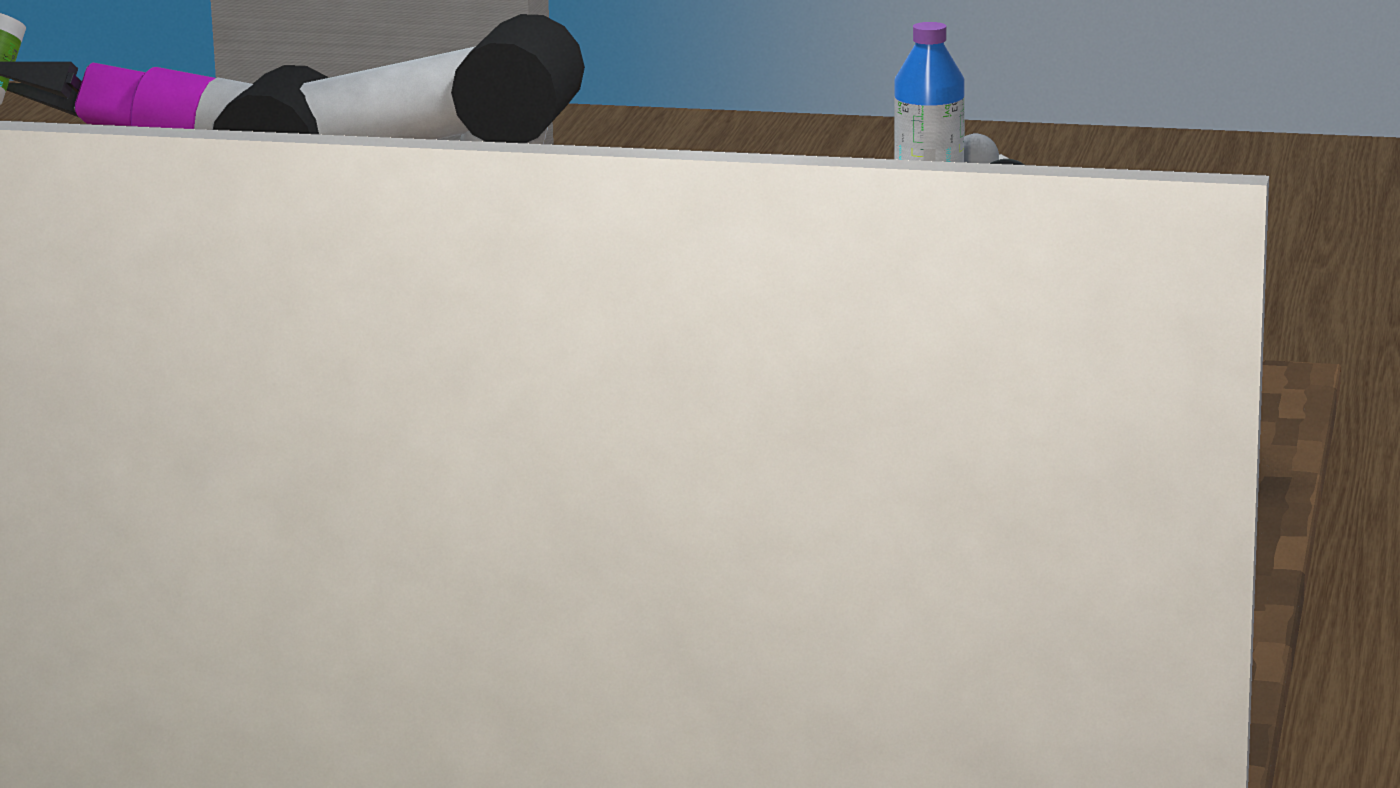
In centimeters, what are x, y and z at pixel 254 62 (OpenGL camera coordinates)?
(-58.3, 43.4, -482.1)

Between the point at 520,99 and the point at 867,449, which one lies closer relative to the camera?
the point at 867,449

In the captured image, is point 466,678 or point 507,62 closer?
point 466,678

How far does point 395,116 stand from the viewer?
3.395 m

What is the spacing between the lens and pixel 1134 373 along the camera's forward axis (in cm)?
225.3

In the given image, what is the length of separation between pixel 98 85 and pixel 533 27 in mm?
420

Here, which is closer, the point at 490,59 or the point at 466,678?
the point at 466,678

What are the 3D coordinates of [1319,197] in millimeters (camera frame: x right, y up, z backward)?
(1166, 370, -6934)

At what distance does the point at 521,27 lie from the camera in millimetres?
3405

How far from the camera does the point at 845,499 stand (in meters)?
2.323

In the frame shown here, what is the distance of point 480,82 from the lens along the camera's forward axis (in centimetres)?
336.9

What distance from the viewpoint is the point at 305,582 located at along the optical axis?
2.428 m

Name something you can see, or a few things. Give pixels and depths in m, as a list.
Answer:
- bottle (929, 100): 3.294 m

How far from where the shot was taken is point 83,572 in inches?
96.95

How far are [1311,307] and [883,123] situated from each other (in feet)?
4.521

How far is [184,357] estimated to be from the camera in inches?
94.13

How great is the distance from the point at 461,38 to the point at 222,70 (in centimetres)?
33.3

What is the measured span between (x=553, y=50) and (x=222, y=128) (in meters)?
0.314
